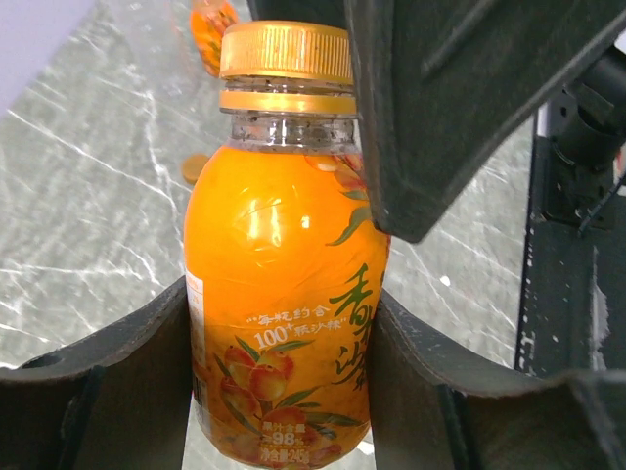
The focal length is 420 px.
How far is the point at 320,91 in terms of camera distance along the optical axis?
0.329 feet

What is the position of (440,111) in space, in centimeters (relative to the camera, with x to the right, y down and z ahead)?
(2.4, -2.3, 8.1)

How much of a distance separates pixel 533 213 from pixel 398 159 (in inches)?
17.39

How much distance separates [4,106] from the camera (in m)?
0.59

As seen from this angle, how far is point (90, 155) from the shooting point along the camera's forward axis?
0.54 m

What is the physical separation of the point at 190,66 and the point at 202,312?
23.22 inches

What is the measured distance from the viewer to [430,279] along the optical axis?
437 mm

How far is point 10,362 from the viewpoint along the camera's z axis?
418mm

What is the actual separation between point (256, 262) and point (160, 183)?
457 millimetres

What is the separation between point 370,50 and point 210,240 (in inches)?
2.23

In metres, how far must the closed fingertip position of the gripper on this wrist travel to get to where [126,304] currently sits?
0.35

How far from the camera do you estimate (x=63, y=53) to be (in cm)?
64.7

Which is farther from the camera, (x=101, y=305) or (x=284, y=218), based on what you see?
(x=101, y=305)

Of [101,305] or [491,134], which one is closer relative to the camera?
[491,134]

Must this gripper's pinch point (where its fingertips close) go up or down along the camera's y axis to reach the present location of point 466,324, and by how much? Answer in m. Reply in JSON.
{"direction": "down", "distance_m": 0.069}

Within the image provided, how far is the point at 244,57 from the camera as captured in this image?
98mm

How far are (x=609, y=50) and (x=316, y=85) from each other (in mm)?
396

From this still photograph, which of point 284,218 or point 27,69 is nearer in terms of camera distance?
point 284,218

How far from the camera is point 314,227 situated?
98 mm

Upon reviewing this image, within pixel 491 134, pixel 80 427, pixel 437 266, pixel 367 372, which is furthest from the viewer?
pixel 437 266

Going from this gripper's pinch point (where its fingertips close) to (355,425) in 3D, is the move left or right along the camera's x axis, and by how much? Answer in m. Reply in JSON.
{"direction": "right", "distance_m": 0.022}

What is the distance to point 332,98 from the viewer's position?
0.331ft

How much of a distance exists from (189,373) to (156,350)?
30mm

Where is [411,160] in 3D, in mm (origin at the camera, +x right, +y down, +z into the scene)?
(19, -15, 84)

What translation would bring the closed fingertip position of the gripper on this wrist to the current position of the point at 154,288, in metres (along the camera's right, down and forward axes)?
(-0.161, 0.039, 0.300)

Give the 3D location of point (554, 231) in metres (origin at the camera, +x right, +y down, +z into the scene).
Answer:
(0.256, -0.004, 0.452)

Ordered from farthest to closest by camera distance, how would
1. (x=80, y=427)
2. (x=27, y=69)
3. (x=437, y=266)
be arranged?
1. (x=27, y=69)
2. (x=437, y=266)
3. (x=80, y=427)
